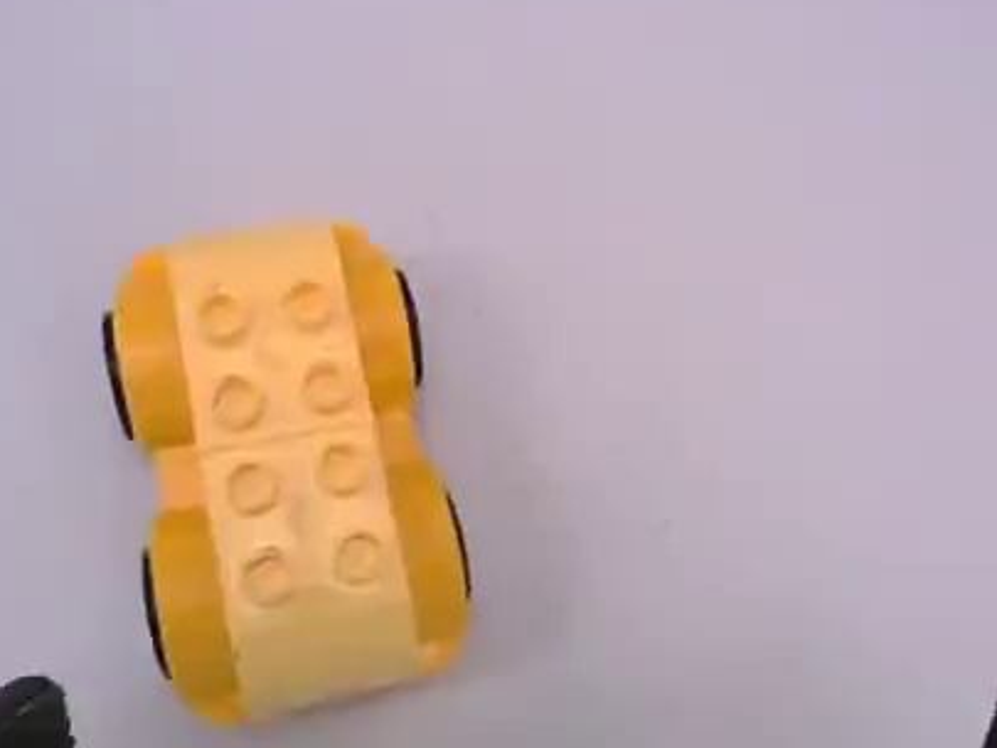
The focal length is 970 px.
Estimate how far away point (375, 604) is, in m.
0.170
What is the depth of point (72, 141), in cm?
21.8
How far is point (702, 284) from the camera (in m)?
0.245
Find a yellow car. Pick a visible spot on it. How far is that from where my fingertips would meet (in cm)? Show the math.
Where the fingertips would meet: at (536, 726), depth ≈ 9.5 cm
Yellow car: at (308, 513), depth ≈ 17.0 cm
Ahead = object depth − fingertip depth = 17.0 − 9.5 = 7.5 cm
Right of the fingertips ≈ -4.0 cm
Down from the fingertips ≈ -1.0 cm
Straight-line distance = √(ahead² + right² + down²) = √(7.5² + (-4.0)² + (-1.0)²) = 8.6 cm
